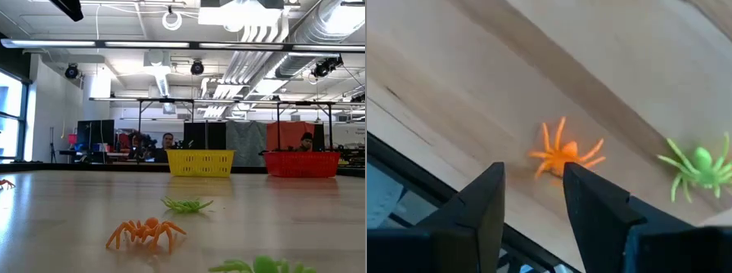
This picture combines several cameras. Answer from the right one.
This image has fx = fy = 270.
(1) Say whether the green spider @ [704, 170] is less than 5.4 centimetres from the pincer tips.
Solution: no
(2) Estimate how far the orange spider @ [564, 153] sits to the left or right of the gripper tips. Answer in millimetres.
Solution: right 12 millimetres
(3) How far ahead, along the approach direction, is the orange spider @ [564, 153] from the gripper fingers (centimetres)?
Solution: 1.1 centimetres
